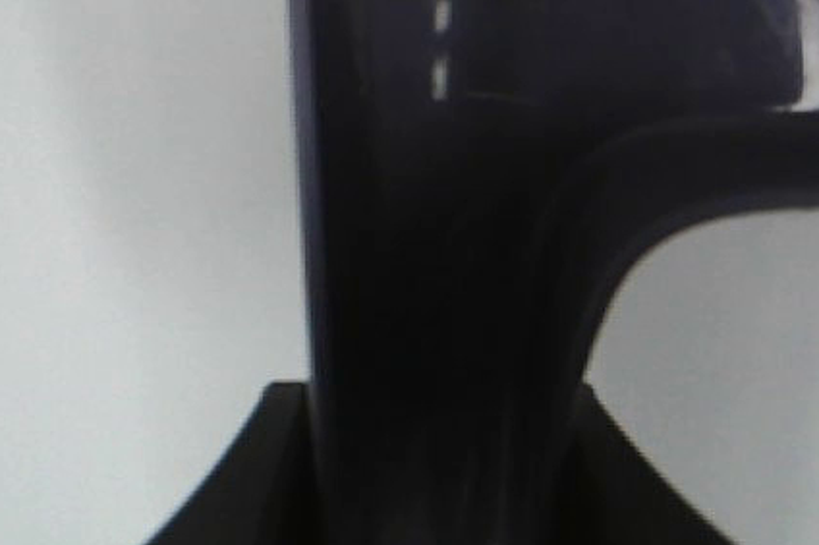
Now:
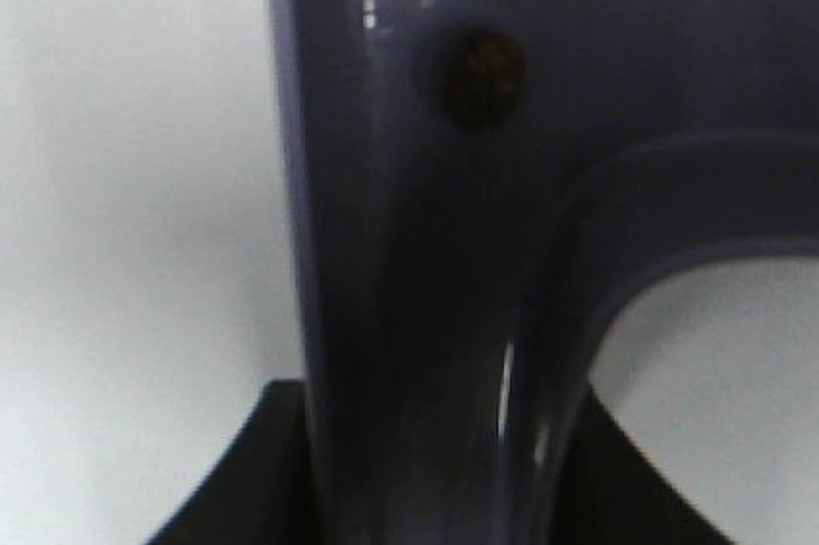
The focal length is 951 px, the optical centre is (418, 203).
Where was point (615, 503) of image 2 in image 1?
on the gripper
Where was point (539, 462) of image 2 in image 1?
on the gripper
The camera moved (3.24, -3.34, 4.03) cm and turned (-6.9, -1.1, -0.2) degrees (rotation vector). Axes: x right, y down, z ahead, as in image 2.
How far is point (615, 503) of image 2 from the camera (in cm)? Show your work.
Same point in image 1: it moves with the camera, so can't triangulate
Depth by eye: about 8.8 cm
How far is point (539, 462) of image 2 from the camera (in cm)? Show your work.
Same point in image 1: it moves with the camera, so can't triangulate
Depth by eye: about 10.8 cm
